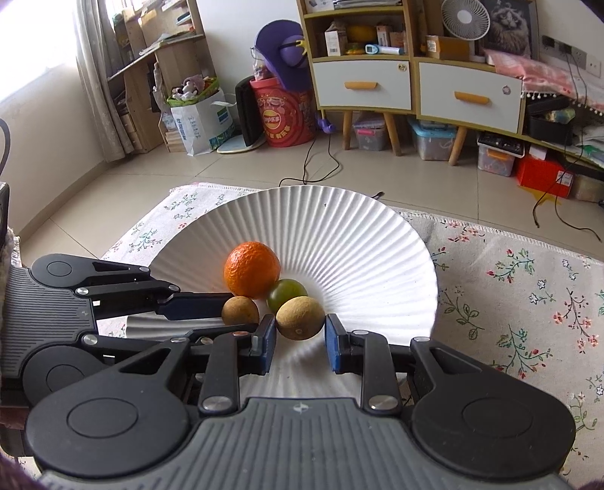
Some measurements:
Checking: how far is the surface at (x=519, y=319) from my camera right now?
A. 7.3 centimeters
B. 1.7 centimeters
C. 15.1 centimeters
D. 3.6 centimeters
C.
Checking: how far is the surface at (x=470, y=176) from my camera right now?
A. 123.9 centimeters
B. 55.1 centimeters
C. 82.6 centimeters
C.
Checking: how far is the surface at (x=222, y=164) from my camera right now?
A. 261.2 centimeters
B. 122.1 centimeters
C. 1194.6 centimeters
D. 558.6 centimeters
B.
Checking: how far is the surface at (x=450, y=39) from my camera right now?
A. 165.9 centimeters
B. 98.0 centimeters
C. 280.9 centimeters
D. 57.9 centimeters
D.
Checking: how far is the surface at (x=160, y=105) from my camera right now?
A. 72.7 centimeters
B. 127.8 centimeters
B.
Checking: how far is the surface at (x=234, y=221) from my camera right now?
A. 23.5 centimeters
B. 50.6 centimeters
A.
